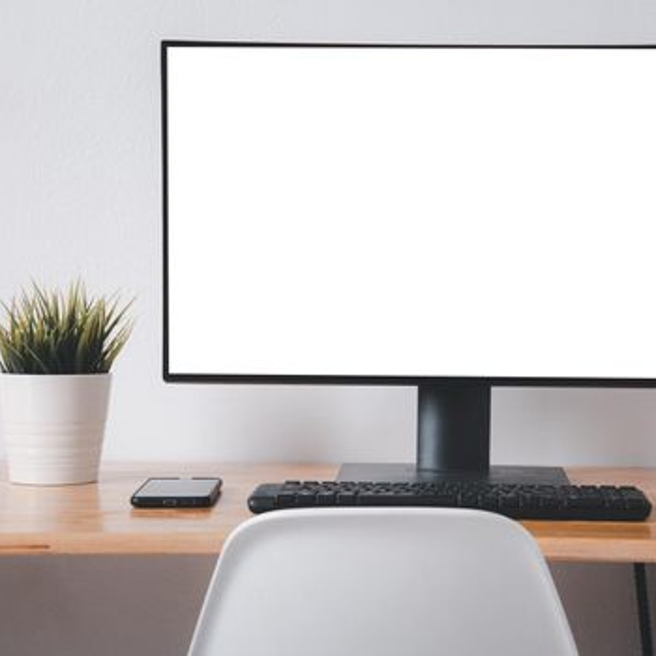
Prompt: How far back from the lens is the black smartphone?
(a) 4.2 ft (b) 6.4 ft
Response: b

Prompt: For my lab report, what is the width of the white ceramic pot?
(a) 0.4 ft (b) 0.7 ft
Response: a

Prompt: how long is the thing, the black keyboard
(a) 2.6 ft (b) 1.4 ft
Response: b

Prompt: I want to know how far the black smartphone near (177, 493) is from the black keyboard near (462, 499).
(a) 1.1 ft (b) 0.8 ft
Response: a

